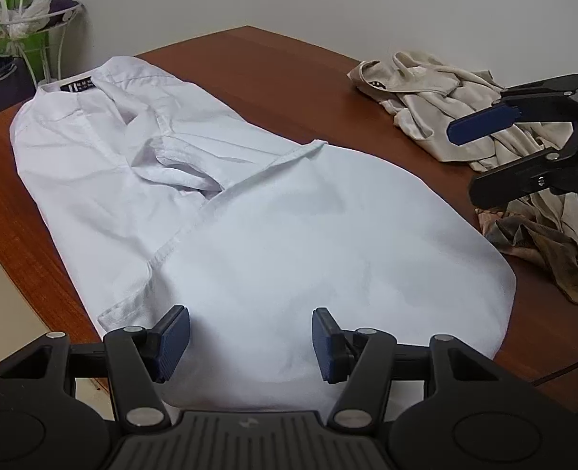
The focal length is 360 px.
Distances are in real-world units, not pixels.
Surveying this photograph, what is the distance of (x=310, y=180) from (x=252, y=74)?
14.09 inches

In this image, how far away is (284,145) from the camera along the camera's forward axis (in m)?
0.319

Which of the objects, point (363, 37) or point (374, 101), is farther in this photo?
point (363, 37)

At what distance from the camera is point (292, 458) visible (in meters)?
0.049

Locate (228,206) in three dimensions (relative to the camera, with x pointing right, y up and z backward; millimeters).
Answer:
(-37, 17, -216)

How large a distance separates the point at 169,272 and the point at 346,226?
4.35 inches

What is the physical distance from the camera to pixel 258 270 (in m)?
0.195

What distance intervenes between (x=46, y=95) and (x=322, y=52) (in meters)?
0.532

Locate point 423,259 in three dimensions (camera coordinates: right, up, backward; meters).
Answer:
(0.079, -0.015, -0.199)

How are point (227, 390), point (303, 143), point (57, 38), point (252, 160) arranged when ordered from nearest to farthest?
point (227, 390) → point (252, 160) → point (303, 143) → point (57, 38)

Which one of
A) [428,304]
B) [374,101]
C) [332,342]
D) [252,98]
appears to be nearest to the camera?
[332,342]

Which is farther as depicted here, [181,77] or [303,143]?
[181,77]

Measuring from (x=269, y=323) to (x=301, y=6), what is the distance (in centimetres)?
70.7

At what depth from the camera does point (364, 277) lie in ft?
0.620

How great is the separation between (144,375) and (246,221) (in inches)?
5.67

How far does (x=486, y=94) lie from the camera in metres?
0.488

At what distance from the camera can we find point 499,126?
22.2 centimetres

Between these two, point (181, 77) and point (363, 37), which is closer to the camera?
point (181, 77)

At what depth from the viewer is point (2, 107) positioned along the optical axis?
98.0 centimetres

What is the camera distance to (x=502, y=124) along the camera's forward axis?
22.0 centimetres

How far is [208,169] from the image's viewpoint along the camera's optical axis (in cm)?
23.3

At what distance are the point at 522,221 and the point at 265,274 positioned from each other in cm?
31.2

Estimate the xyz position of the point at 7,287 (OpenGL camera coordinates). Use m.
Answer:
(-0.971, -0.192, -0.945)
